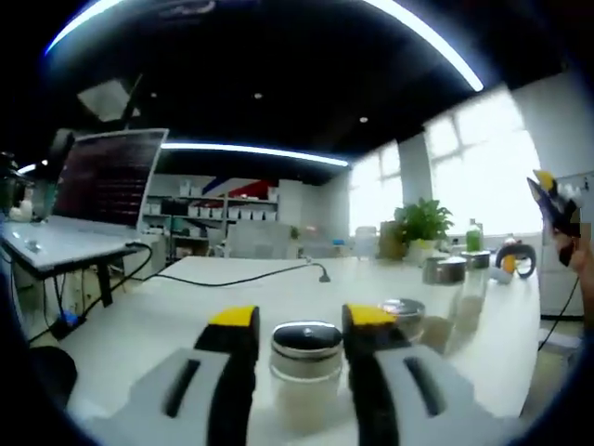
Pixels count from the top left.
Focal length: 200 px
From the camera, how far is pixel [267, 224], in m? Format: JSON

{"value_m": 1.604}

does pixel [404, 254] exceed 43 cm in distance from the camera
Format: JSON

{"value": true}

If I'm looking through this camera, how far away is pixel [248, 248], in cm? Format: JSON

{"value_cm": 151.5}

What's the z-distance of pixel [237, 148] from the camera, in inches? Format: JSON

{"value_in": 135.1}

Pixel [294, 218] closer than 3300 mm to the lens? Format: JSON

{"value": false}

